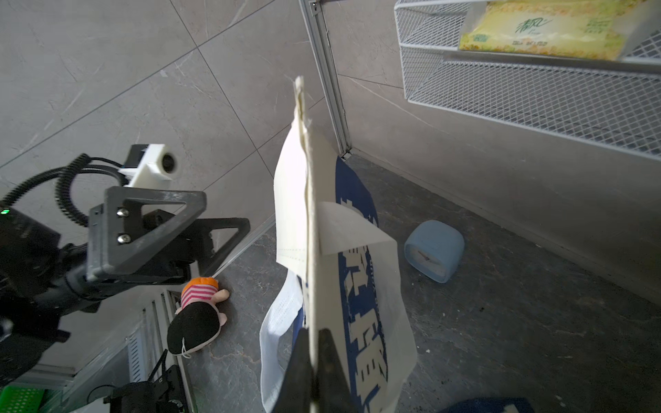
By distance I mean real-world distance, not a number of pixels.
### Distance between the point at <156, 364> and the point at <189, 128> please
52.2 centimetres

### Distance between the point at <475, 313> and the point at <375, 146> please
48.6 centimetres

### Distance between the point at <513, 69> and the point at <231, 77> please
53.3 centimetres

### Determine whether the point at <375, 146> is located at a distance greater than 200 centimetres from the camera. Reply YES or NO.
NO

